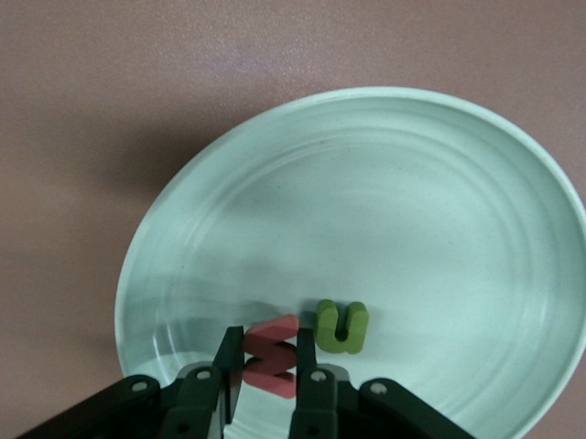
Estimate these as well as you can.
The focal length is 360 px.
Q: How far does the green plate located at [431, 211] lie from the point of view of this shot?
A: That's 0.153 m.
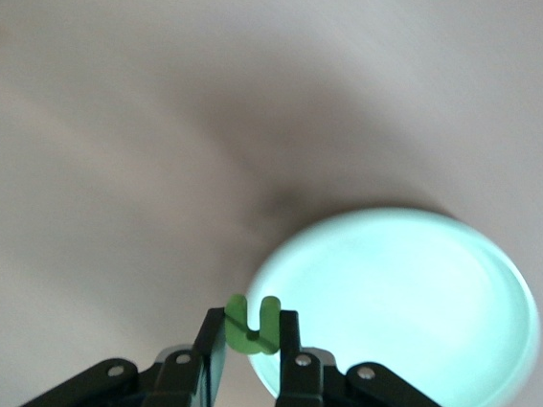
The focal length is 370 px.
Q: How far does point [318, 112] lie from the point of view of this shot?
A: That's 0.231 m.
